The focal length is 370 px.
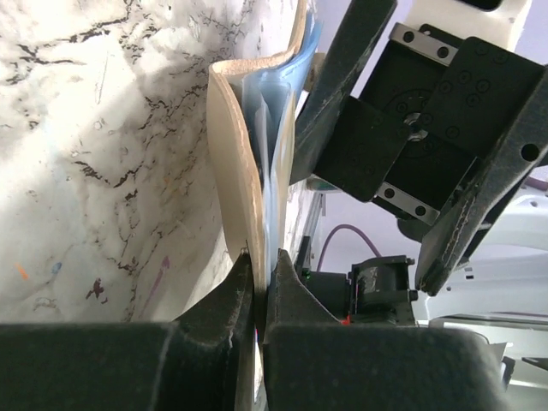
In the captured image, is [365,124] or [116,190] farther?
[365,124]

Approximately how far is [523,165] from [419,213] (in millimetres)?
65

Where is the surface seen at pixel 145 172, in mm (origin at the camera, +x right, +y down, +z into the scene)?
(-44, -11, 128)

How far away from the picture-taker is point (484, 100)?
190 mm

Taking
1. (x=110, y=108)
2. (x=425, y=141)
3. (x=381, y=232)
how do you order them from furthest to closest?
1. (x=381, y=232)
2. (x=425, y=141)
3. (x=110, y=108)

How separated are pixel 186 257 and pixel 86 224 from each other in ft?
0.215

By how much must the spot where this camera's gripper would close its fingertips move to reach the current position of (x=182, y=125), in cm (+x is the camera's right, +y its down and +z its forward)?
(-3.4, -5.3, 0.4)

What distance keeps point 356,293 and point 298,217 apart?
122 mm

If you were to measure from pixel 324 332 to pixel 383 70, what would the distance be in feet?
0.697

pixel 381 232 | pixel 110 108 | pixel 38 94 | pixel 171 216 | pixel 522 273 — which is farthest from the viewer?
pixel 381 232

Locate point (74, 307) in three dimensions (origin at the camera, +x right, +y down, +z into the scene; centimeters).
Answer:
(-5.2, 2.7, 9.7)

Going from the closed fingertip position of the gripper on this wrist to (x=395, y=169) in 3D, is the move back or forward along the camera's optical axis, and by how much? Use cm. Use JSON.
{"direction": "forward", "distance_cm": 6.9}

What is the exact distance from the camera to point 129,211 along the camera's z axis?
12.0cm

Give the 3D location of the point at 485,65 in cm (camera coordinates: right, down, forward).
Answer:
(11.0, -7.3, 18.9)

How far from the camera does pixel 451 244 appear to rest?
0.137 meters

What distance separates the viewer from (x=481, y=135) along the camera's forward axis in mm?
192

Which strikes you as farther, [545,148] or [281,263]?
[545,148]

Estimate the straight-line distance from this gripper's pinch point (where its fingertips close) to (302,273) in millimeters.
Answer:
360

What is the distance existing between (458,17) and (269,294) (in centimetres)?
19.3

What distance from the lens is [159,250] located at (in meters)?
0.140

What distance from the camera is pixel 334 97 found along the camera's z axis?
6.75 inches

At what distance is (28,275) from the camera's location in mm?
83

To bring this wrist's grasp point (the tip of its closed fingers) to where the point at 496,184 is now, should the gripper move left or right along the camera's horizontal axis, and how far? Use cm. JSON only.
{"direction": "right", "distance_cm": 9.7}

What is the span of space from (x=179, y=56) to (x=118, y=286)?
0.091m

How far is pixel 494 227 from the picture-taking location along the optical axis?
31.1 cm

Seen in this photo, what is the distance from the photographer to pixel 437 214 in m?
0.209
